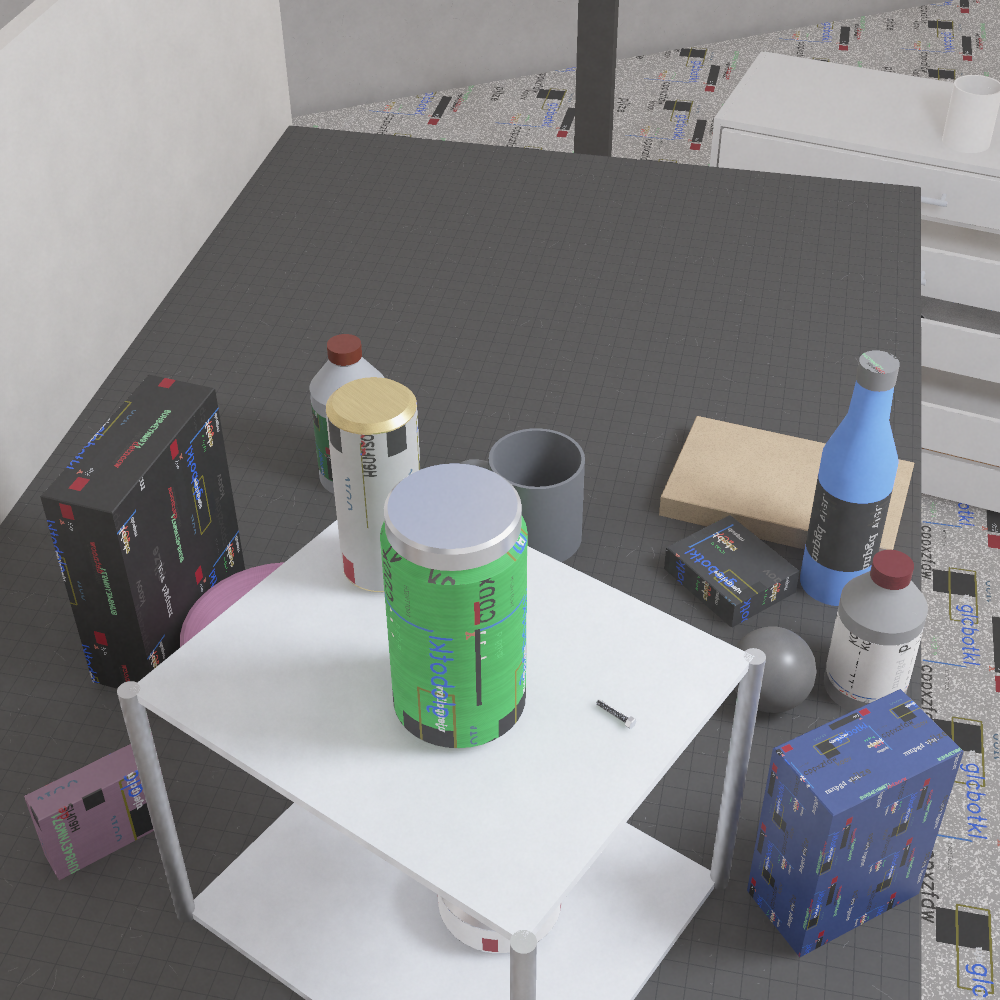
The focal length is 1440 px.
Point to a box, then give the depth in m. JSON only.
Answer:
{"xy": [144, 526], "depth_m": 1.067}

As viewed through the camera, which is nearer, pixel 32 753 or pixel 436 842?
pixel 436 842

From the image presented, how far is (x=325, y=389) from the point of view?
4.164 ft

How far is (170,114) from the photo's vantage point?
1542 millimetres

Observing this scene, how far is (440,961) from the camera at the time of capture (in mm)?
962

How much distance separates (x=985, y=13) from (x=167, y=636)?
402.7 cm

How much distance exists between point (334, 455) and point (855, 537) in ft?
1.662

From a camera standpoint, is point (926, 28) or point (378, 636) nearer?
point (378, 636)

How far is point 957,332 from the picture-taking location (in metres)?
2.548

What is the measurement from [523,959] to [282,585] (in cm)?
30.2

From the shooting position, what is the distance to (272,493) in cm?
133.8

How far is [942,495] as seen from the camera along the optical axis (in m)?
2.667

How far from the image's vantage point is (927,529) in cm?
262.8

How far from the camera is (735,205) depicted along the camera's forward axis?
1.737 metres

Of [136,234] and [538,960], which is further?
[136,234]

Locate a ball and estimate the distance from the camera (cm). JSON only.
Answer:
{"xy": [782, 668], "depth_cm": 109.0}

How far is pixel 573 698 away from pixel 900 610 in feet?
1.124

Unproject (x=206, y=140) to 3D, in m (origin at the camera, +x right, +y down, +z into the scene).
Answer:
(-0.334, -0.409, 1.645)

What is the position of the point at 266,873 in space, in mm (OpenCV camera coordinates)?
(-164, 263, 1016)
